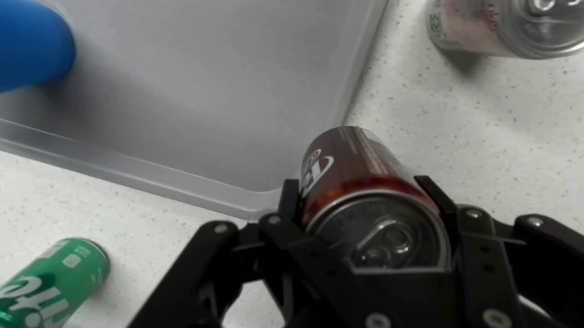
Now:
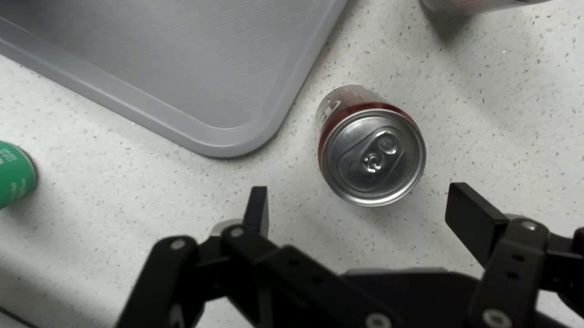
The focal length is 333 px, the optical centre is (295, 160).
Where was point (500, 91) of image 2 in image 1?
[530, 108]
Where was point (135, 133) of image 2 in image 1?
[187, 209]
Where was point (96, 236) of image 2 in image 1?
hidden
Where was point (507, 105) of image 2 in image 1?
[540, 120]
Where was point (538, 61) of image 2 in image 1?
[564, 72]
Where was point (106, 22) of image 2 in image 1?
[146, 120]
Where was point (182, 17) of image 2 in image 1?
[212, 103]
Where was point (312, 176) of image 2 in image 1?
hidden
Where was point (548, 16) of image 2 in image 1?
hidden
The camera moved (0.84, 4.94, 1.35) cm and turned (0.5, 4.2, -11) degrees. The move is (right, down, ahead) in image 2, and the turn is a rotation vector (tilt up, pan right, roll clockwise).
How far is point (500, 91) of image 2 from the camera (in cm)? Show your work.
Same point in image 1: (530, 108)
Lens distortion: small
With the camera's turn undone = (530, 108) rotated by (-0.5, -4.2, 11) degrees = (500, 155)
Disparity in y = 155 - 91 = 64 px
Pixels from centre = 155 - 160 = -5 px
Depth = (focal length * move down - pixels from centre * move ahead) / disparity = (333 * 4.94 - (-5) * 1.35) / 64 = (1645.02 - (-6.75)) / 64 = 1651.77 / 64 = 25.8 cm
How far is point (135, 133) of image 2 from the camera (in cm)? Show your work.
Same point in image 1: (187, 209)
Lens distortion: small
With the camera's turn undone = (187, 209) rotated by (-0.5, -4.2, 11) degrees = (151, 189)
Disparity in y = 189 - 133 = 56 px
Pixels from centre = 189 - 160 = 29 px
Depth = (focal length * move down - pixels from centre * move ahead) / disparity = (333 * 4.94 - 29 * 1.35) / 56 = (1645.02 - 39.15) / 56 = 1605.87 / 56 = 28.7 cm
